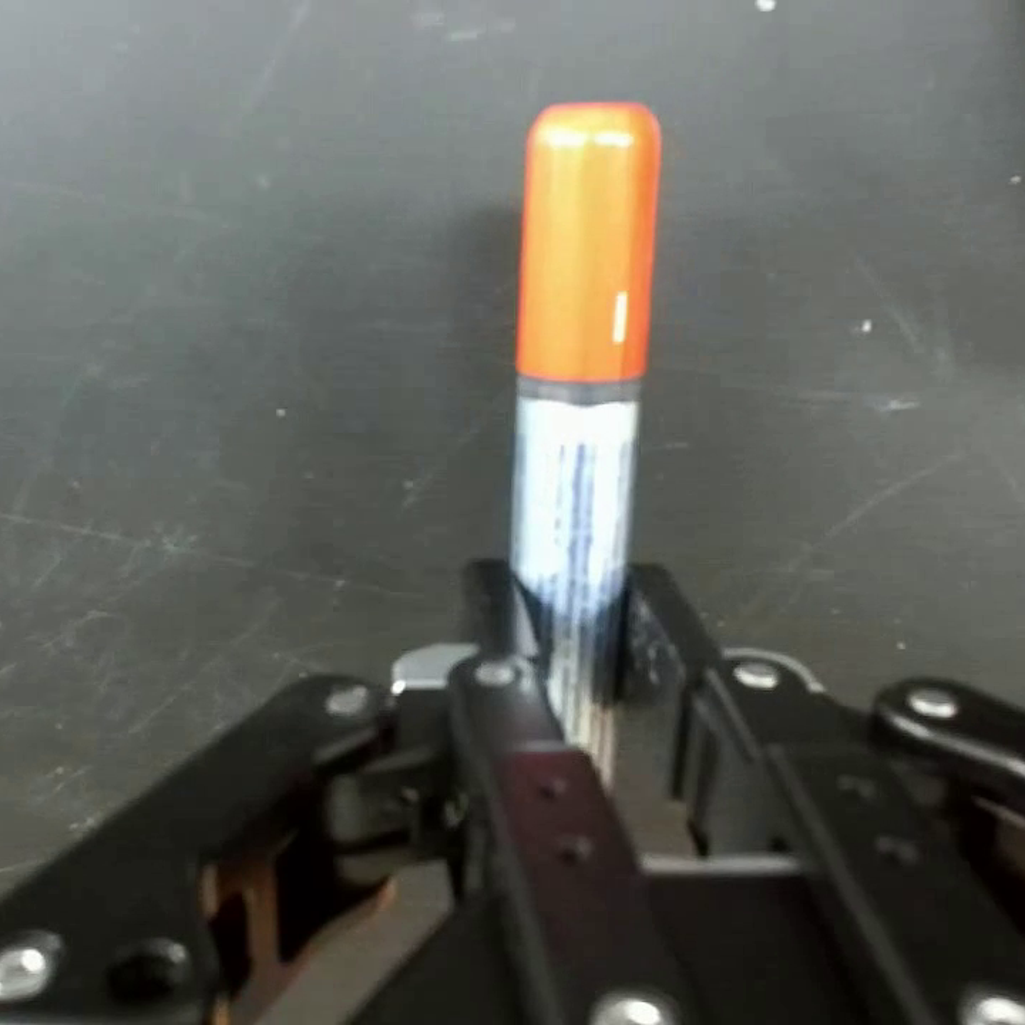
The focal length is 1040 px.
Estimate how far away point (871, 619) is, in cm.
21.8
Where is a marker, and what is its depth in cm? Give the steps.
Location: (597, 151)
Endpoints: (517, 434), (635, 441)
Apparent span = sqrt((635 - 517)**2 + (441 - 434)**2) = 118 px
Physical span ~ 1.7 cm
Distance from the camera = focal length * physical span / apparent span = 1040 * 1.7 / 118 = 15.0 cm
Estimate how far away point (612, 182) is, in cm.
14.2
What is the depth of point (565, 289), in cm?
14.7
